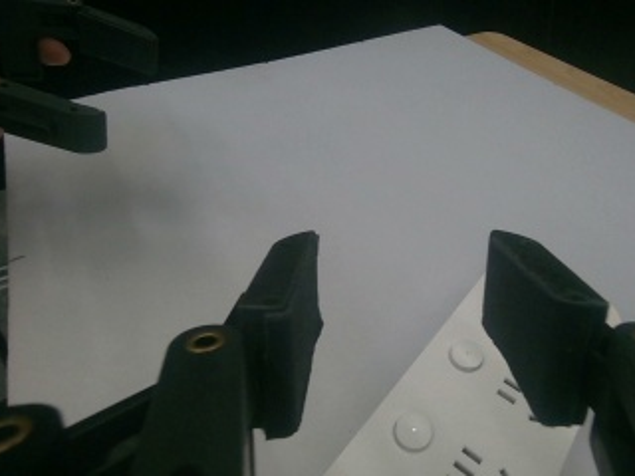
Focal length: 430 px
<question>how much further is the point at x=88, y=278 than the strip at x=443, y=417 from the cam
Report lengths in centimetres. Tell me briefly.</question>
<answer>About 10.6 cm further away.</answer>
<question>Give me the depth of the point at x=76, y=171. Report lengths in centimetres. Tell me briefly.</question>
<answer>35.5 cm, roughly.</answer>
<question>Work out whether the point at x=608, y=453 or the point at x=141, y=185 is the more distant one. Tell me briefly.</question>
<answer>The point at x=141, y=185, I'd say.</answer>
